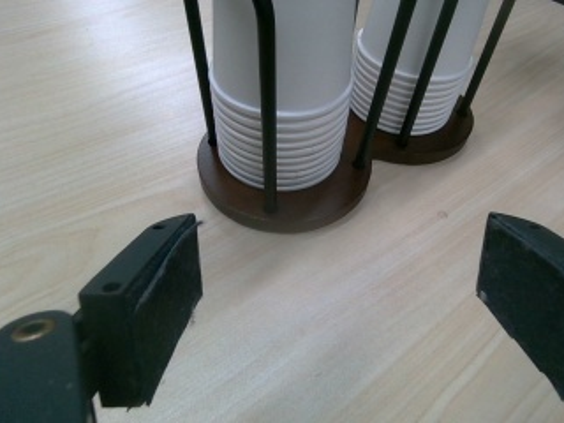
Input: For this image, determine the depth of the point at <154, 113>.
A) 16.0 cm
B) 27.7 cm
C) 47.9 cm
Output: B) 27.7 cm
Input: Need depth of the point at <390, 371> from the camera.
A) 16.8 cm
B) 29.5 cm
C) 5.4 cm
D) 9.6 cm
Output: A) 16.8 cm
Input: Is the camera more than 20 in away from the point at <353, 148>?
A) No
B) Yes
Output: A) No
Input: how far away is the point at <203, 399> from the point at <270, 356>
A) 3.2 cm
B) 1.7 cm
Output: A) 3.2 cm
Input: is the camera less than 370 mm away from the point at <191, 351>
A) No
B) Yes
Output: B) Yes
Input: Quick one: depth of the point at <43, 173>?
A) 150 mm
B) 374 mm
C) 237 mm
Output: C) 237 mm
